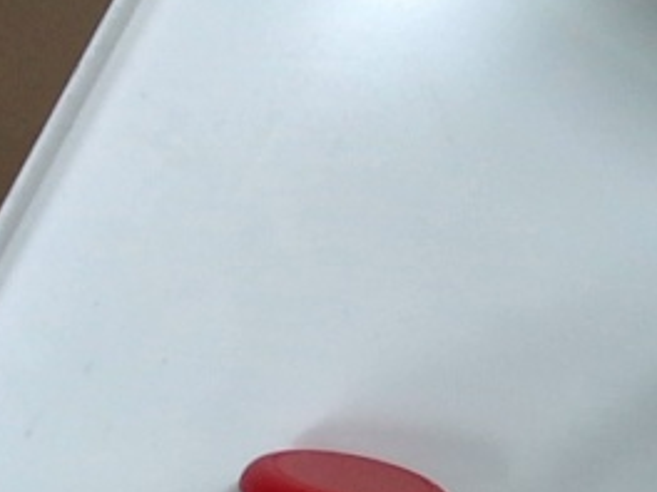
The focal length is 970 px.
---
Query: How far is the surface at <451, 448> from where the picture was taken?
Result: about 19.5 cm
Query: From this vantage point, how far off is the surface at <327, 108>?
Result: about 19.6 cm
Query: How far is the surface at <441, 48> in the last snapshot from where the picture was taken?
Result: about 19.7 cm
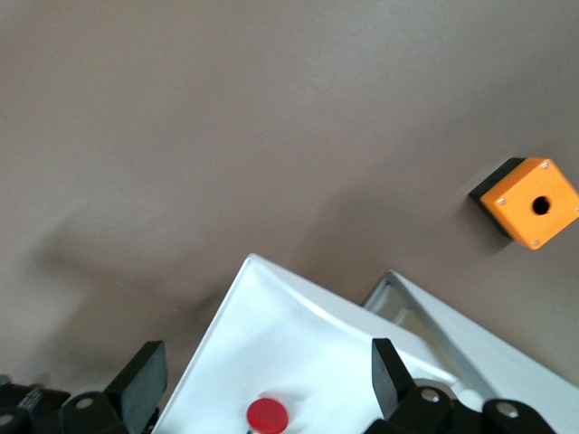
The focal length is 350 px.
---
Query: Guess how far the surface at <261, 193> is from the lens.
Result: about 44.8 cm
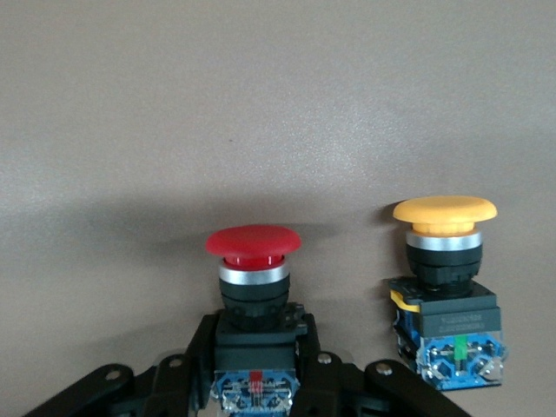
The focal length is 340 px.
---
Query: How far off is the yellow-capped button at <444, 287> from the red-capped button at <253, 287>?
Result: about 7.6 cm
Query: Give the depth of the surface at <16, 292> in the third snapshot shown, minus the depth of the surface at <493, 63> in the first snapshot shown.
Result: -4.6 cm
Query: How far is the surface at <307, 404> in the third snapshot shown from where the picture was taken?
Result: about 8.7 cm
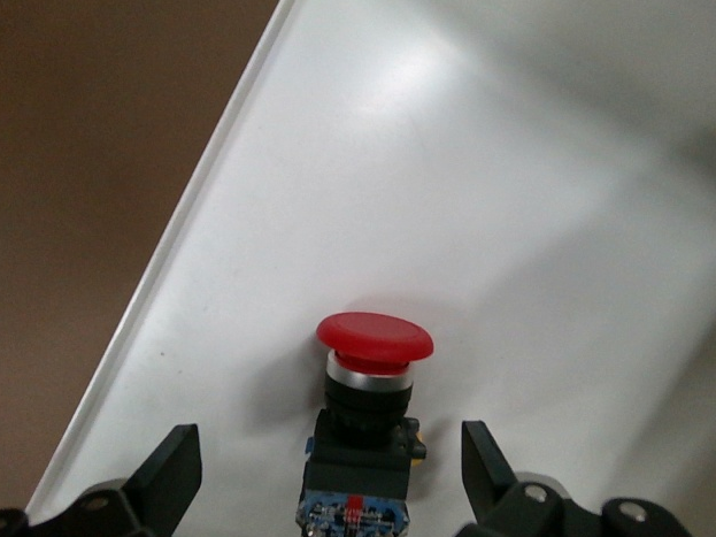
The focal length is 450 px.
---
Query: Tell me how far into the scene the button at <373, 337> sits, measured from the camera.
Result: about 14.4 cm
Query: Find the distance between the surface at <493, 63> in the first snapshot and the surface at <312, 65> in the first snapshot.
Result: about 3.6 cm
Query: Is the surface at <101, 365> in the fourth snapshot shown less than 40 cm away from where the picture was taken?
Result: yes
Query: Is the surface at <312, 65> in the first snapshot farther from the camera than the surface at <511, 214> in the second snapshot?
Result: no
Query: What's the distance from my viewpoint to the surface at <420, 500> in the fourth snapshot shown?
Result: about 18.4 cm
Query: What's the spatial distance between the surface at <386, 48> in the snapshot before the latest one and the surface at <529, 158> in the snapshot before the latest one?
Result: about 8.5 cm
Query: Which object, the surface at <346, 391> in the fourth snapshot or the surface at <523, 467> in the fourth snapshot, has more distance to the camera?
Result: the surface at <523, 467> in the fourth snapshot
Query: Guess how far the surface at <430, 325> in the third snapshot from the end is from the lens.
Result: about 32.1 cm
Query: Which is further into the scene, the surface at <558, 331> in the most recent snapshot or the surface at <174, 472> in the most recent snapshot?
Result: the surface at <558, 331> in the most recent snapshot
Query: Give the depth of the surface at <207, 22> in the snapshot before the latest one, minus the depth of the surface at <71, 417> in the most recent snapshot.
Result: -3.3 cm
